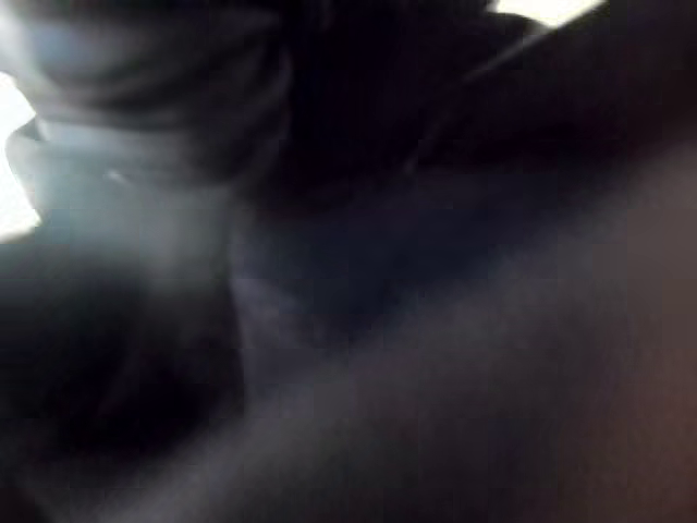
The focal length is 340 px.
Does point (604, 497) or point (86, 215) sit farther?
point (86, 215)

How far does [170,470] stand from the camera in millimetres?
85

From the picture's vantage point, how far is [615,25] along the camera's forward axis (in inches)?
2.52

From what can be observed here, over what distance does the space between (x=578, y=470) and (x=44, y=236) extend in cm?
8.7

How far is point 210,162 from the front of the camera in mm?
62

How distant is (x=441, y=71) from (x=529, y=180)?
2.9cm

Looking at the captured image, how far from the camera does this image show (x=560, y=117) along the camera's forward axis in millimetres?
64

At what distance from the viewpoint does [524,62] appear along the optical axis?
0.215 feet

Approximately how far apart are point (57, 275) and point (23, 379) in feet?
0.068

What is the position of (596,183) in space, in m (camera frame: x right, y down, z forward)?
(0.042, -0.015, 0.055)

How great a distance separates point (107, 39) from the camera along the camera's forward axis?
1.68 inches

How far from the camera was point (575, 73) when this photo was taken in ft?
0.209

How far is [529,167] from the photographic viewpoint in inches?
2.44

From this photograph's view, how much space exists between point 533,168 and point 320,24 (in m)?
0.047

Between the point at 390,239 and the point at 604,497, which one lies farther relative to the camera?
the point at 390,239

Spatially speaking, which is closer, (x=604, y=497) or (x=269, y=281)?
(x=604, y=497)

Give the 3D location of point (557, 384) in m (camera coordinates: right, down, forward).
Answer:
(0.028, 0.013, 0.043)

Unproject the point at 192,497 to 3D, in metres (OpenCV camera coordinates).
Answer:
(-0.033, 0.051, 0.081)

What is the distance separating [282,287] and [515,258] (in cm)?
3.7

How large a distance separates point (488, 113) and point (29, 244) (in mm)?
90

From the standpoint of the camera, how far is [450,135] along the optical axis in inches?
2.79
